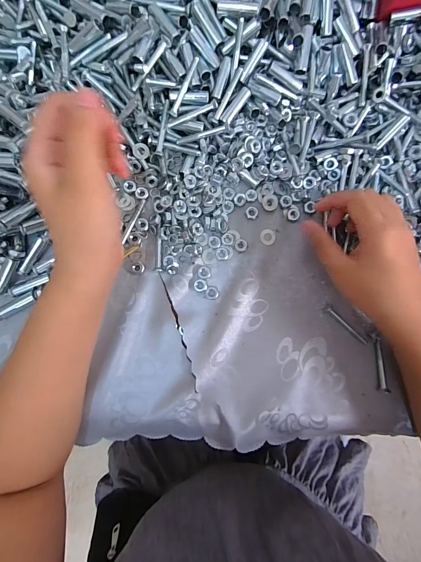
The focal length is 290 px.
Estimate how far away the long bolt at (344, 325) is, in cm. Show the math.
Opposite edges: (325, 305), (365, 344)
True size ≈ 5.8 cm
Apparent size = √((365 − 325)² + (344 − 305)²) = 56 px
Distance from the camera = focal length × true size ÷ apparent size = 290 × 5.8 ÷ 56 = 30.0 cm
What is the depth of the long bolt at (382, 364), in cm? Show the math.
Opposite edges: (376, 337), (385, 392)
True size ≈ 5.8 cm
Apparent size = √((385 − 376)² + (392 − 337)²) = 56 px
Distance from the camera = focal length × true size ÷ apparent size = 290 × 5.8 ÷ 56 = 30.0 cm
